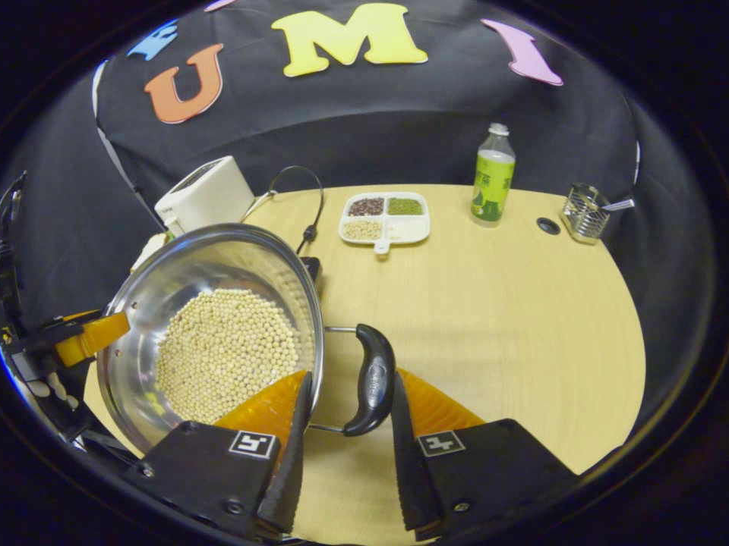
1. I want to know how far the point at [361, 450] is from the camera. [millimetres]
About 195 millimetres.
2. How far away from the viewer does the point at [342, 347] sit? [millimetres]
About 289 millimetres.
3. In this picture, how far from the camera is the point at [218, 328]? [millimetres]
About 223 millimetres.
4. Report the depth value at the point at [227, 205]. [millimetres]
About 468 millimetres.
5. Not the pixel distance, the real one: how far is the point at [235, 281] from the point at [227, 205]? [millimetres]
About 335 millimetres.
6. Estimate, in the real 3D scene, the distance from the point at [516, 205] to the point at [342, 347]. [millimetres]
About 496 millimetres.
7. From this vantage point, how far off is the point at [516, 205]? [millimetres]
About 455 millimetres.
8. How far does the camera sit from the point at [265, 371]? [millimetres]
About 192 millimetres.
